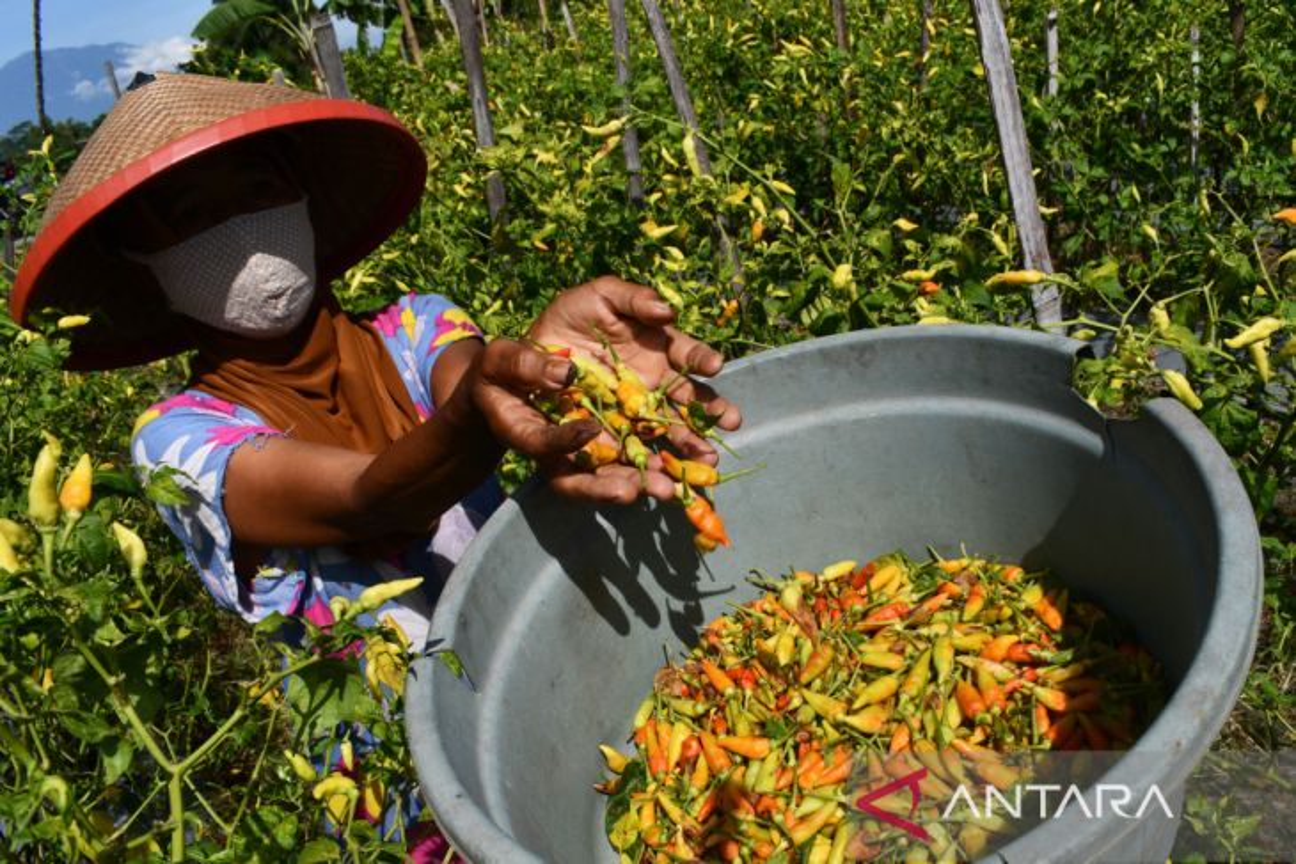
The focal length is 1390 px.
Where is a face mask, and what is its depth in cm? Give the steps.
Position in the image: (244, 272)
Edges: (162, 288), (313, 259)
Apparent size = √((313 - 162)² + (288 - 259)²) = 154 px
Physical size ≈ 13.4 cm
Depth = focal length · physical size / apparent size = 1390 · 13.4 / 154 = 120.9 cm
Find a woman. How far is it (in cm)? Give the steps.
Position in the image: (299, 368)
Edges: (75, 165), (666, 495)
Apparent size = √((666 - 75)² + (495 - 165)²) = 677 px
Physical size ≈ 59.5 cm
Depth = focal length · physical size / apparent size = 1390 · 59.5 / 677 = 122.2 cm
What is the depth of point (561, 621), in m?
1.226
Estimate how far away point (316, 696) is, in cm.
97.9
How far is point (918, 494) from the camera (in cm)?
138.4
